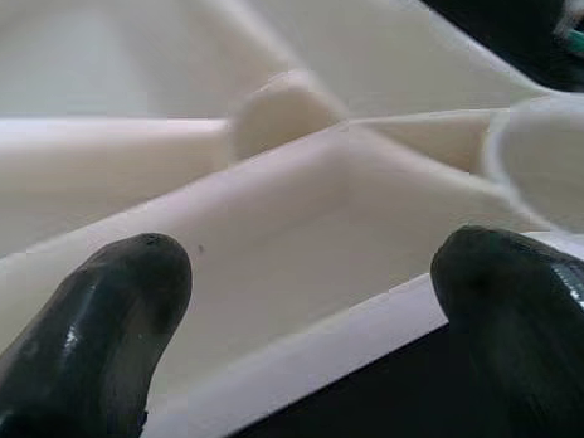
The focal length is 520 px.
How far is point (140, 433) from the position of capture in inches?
3.08

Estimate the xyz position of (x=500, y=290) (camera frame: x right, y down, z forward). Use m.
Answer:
(0.032, 0.011, 0.079)

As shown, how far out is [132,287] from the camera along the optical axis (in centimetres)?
7.5

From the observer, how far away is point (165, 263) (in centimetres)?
8.8

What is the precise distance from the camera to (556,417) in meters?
0.065

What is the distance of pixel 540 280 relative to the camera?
0.071 meters

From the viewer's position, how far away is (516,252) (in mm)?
78

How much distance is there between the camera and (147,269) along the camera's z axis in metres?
0.082

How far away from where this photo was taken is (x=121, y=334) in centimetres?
6.7

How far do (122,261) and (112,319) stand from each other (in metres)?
0.014

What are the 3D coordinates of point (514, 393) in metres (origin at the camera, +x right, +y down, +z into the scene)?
(0.032, 0.025, 0.073)

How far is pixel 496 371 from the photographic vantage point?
0.255 ft

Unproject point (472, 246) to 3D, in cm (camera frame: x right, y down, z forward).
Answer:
(3.2, 0.5, 9.0)

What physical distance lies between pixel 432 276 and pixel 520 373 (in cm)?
3.2
